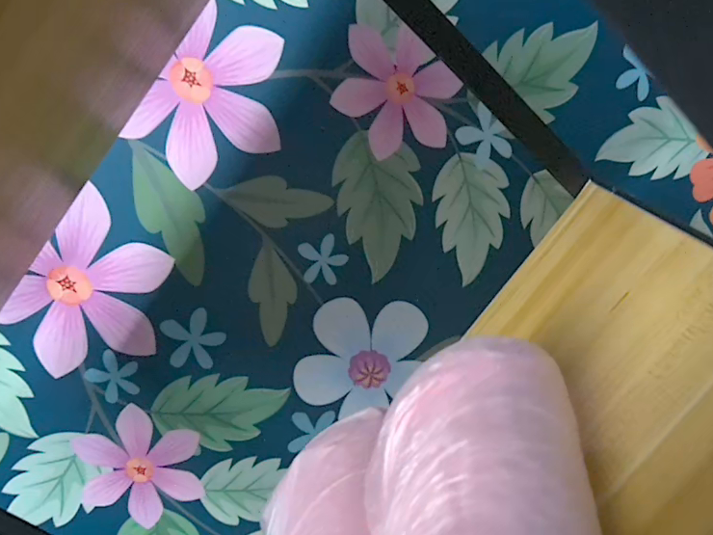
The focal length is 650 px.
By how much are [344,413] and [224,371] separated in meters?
0.076

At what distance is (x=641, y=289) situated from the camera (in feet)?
0.651

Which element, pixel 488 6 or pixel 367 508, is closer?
pixel 367 508

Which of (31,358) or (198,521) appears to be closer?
(31,358)

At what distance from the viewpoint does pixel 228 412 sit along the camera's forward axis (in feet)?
1.329

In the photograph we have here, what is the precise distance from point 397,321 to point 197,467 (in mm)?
151

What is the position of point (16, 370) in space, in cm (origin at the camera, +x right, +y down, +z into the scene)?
(-18.4, 5.6, 39.5)

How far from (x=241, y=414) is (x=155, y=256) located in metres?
0.100

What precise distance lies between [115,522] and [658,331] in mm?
366

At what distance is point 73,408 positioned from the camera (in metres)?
0.402

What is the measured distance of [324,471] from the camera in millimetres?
209

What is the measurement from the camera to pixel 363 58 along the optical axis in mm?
354

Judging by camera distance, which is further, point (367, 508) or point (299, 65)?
point (299, 65)

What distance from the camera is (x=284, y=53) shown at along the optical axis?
13.87 inches

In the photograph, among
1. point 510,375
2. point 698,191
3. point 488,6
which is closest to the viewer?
point 510,375

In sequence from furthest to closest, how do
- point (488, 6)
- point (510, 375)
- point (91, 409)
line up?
point (91, 409)
point (488, 6)
point (510, 375)

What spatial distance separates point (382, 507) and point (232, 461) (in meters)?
0.280

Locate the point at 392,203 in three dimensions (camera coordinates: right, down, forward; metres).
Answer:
(0.024, -0.033, 0.376)

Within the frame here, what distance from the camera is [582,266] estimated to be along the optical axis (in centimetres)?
24.1

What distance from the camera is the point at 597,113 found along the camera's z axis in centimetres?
36.2

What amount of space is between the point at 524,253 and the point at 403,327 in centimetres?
8.5

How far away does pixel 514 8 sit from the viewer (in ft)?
1.140

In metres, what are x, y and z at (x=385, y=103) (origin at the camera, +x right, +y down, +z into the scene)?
(0.020, -0.082, 0.361)
